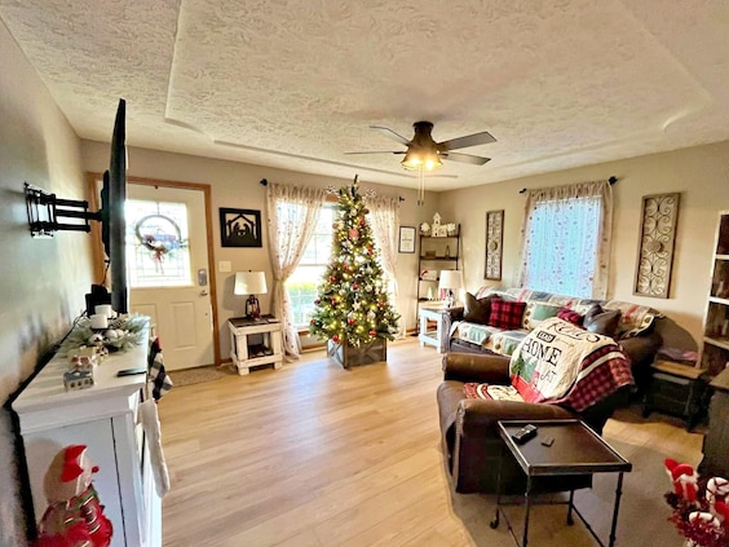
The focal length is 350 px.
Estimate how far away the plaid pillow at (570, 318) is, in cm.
372.2
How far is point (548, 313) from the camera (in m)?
4.09
